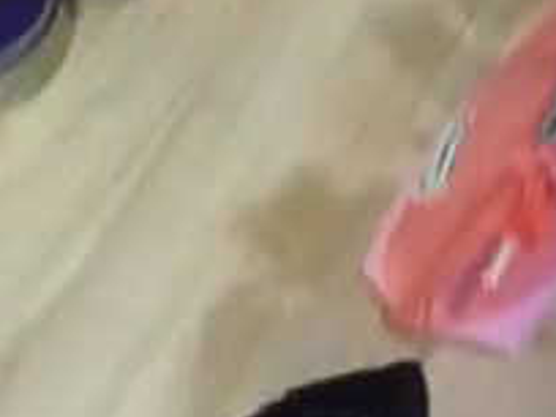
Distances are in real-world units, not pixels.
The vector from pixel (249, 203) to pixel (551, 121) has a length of 14.7 cm.
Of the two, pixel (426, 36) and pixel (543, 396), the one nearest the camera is pixel (543, 396).
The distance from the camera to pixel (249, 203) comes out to 43.7 cm.
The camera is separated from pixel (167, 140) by 45.0 cm.
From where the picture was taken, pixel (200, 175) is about 44.3 cm away.
